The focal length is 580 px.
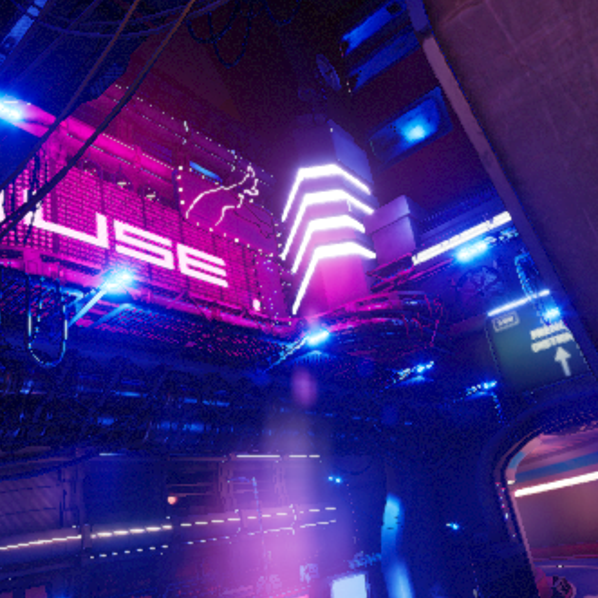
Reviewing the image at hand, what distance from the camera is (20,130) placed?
17.5m

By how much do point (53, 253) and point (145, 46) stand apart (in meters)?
56.4

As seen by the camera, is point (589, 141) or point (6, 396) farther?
point (6, 396)

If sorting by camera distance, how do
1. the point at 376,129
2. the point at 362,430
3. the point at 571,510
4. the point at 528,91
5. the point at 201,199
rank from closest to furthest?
1. the point at 528,91
2. the point at 362,430
3. the point at 201,199
4. the point at 376,129
5. the point at 571,510

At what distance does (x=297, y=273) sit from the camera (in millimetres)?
47464

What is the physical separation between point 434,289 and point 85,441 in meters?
33.2

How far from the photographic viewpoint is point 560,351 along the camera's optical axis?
3418 cm

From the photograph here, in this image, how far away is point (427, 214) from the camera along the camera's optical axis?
162 ft

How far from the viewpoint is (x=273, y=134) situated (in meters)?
64.4

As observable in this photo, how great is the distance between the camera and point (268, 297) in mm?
42119

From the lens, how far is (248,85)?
65.2 metres

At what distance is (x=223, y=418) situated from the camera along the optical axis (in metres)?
20.1

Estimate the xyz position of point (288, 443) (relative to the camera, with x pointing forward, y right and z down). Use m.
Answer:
(23.78, -0.43, 6.16)

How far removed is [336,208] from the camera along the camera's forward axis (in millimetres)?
48331

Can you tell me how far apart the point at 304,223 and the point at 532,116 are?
139 feet

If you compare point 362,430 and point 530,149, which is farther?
point 362,430

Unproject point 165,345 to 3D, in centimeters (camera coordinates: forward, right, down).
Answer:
(1731, -398, 150)

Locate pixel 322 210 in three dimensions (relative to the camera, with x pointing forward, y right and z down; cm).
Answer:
(4824, 199, -698)

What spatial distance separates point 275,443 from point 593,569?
4260 cm

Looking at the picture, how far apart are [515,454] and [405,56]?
1585 inches

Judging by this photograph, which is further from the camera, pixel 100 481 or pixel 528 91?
pixel 100 481

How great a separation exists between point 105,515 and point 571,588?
1360 inches

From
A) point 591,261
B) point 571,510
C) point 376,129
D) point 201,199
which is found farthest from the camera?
point 571,510
